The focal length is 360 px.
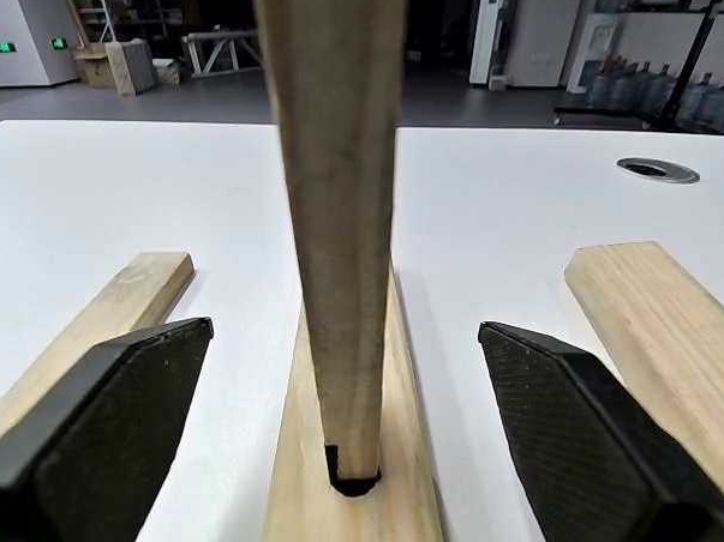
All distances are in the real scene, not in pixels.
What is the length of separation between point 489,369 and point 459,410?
0.036 meters

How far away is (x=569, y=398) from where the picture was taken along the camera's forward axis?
0.202 feet

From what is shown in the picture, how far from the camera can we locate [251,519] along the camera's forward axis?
0.301ft

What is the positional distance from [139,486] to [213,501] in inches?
1.55

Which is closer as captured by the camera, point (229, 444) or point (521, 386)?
point (521, 386)

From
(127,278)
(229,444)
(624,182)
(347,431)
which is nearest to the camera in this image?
(347,431)

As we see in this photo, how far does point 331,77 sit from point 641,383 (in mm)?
150

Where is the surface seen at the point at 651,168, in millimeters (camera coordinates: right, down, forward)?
(235, -83, 309)

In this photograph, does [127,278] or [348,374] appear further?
[127,278]

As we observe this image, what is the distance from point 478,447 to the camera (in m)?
0.109

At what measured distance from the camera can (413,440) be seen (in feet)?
0.331

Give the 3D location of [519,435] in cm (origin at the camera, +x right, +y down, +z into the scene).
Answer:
(3.4, 3.6, 7.7)

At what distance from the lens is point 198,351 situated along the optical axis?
0.287 feet

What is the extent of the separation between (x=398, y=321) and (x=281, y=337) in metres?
0.049

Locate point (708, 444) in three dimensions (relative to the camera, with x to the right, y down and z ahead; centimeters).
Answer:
(9.9, 4.9, 10.1)

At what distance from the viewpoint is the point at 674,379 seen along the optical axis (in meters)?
0.118

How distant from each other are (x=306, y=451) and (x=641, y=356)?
120 mm

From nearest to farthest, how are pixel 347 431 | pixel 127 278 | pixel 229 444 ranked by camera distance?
1. pixel 347 431
2. pixel 229 444
3. pixel 127 278

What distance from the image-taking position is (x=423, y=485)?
0.299ft

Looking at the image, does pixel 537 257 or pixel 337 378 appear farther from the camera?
pixel 537 257

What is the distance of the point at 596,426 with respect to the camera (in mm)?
56

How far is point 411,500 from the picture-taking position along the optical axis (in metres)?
0.088

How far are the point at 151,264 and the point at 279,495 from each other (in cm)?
12.9
